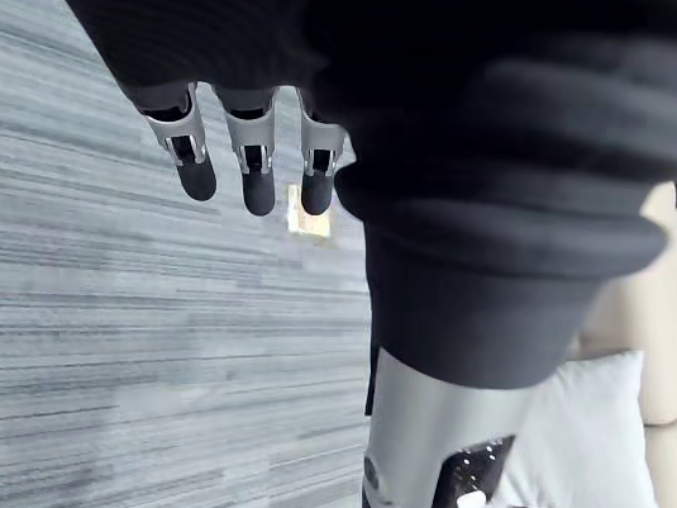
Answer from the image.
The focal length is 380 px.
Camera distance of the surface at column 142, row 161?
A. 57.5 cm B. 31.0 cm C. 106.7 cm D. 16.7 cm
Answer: A. 57.5 cm
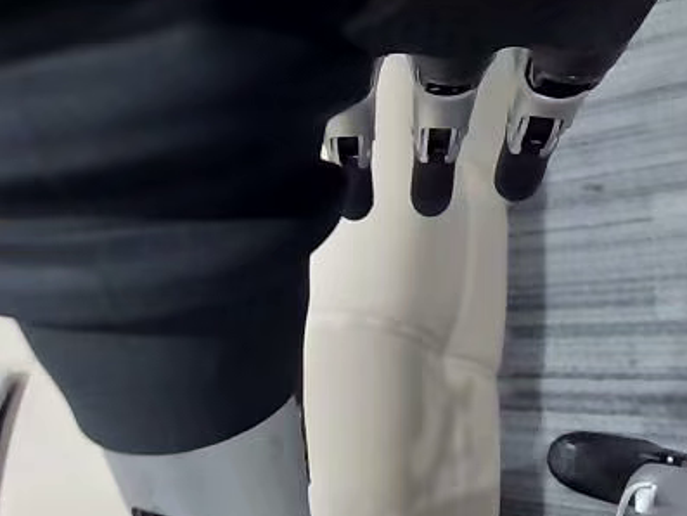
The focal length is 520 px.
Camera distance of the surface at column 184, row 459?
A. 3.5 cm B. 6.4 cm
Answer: B. 6.4 cm
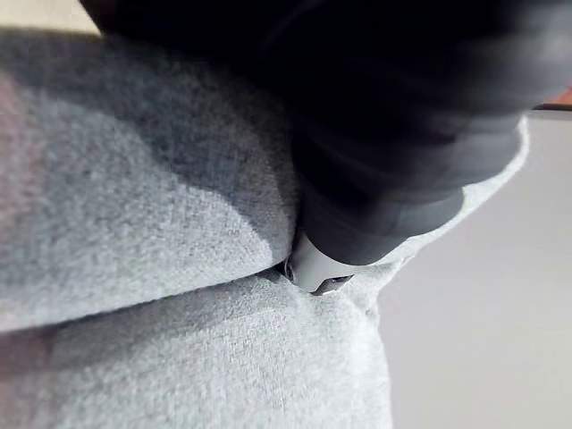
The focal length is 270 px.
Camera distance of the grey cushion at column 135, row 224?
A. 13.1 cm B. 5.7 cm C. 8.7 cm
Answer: B. 5.7 cm
